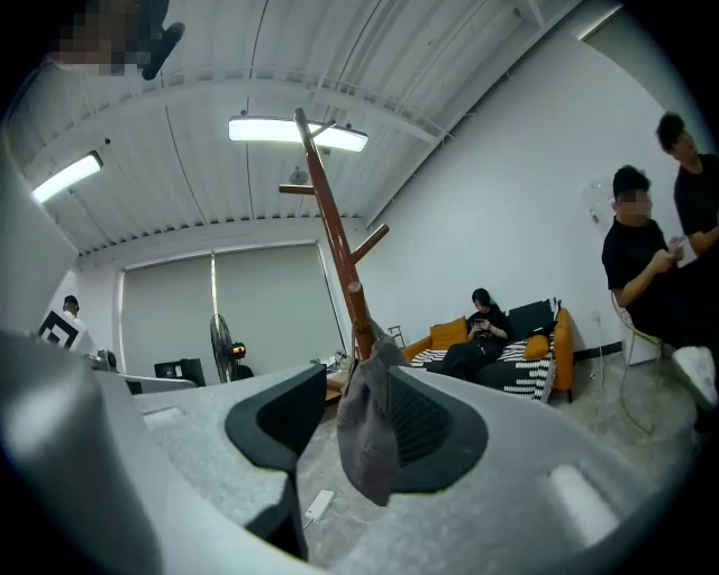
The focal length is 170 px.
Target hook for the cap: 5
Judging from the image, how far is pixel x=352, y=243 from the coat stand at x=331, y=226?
Straight line: 2.70 m.
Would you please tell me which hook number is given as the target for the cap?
Hook 5
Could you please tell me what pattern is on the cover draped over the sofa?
Black and white stripes
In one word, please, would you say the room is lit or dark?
Lit
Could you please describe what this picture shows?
A wide-angle view from a gripper shows its jaws by a wooden coat stand with a dark cloth item, in a white-walled room where several people are sitting or standing.
